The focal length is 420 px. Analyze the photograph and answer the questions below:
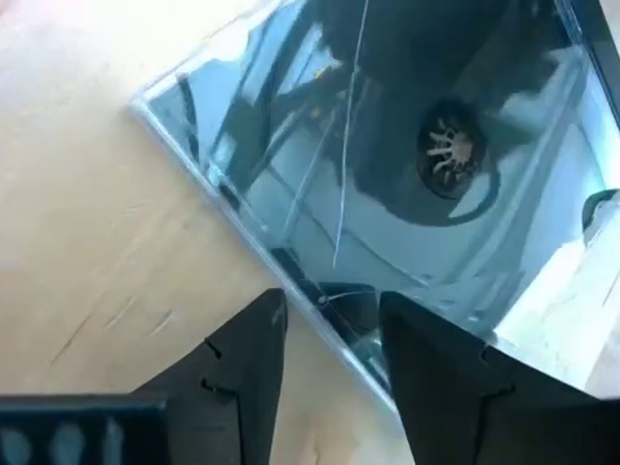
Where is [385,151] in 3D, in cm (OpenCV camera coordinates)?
(2.0, -2.2, 11.5)

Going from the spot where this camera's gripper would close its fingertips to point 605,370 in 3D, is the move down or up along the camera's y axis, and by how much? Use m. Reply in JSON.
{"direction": "down", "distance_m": 0.035}

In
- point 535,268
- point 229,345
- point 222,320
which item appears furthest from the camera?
point 535,268

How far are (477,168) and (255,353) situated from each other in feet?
0.307

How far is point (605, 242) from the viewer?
0.532 feet

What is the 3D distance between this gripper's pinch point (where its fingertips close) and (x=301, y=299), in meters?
0.010

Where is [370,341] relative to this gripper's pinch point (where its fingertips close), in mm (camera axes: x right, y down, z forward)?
(10, 10, 8)

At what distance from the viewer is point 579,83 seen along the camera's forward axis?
0.484ft

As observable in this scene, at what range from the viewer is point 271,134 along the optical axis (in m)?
0.100

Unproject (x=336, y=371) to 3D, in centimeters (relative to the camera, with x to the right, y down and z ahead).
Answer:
(0.7, 3.8, 11.3)

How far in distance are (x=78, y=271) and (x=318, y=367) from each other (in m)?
0.063

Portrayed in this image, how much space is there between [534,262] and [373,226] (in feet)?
0.220

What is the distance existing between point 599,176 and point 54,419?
18.1 centimetres

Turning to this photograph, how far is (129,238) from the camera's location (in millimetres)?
89

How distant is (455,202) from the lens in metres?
0.127

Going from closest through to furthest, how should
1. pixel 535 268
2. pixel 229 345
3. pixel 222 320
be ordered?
1. pixel 229 345
2. pixel 222 320
3. pixel 535 268

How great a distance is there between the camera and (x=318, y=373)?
111 mm

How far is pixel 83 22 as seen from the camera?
8.2 centimetres

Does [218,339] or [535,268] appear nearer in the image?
[218,339]

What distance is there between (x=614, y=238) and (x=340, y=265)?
122mm

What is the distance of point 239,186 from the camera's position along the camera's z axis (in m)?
0.098

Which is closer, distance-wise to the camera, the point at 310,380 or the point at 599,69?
the point at 310,380

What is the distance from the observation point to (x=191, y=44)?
0.091 metres

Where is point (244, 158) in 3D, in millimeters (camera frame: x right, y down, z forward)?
(-15, -17, 98)

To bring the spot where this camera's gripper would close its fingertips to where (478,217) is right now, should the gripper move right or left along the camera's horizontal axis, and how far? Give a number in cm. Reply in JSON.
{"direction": "right", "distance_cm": 4.6}
